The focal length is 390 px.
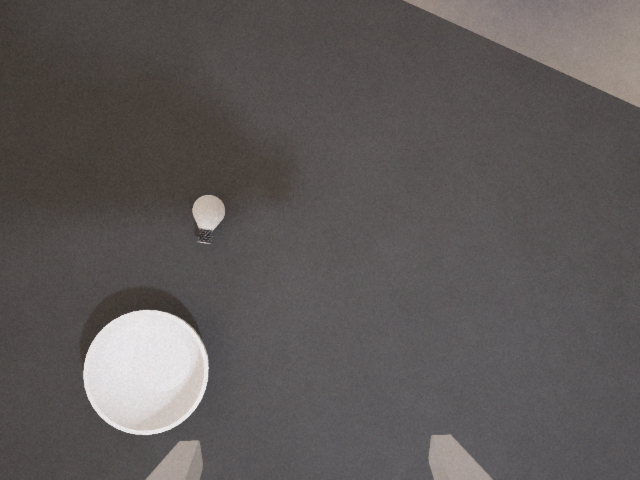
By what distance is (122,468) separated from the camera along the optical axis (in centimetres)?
32.6

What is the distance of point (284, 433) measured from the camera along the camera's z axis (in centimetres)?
33.2

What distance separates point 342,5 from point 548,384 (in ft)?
1.247

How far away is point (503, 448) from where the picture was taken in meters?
0.337

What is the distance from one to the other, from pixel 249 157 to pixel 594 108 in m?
0.313

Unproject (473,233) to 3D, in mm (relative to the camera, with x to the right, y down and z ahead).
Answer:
(135, -6, 345)

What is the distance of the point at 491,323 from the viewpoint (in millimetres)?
342

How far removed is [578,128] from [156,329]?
1.341 feet

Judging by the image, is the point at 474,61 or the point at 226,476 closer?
the point at 226,476

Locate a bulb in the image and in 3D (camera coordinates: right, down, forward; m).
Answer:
(208, 215), at (-0.089, -0.020, 0.314)

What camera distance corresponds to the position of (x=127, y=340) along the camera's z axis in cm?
32.2

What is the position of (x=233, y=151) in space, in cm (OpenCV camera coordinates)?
(-7.5, -7.7, 34.2)

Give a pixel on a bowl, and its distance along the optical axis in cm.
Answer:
[146, 372], 32.6 cm

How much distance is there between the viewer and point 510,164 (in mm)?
350

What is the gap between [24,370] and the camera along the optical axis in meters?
0.327

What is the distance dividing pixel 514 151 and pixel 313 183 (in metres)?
0.182

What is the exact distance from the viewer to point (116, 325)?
30.3cm

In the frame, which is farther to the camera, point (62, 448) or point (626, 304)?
point (626, 304)
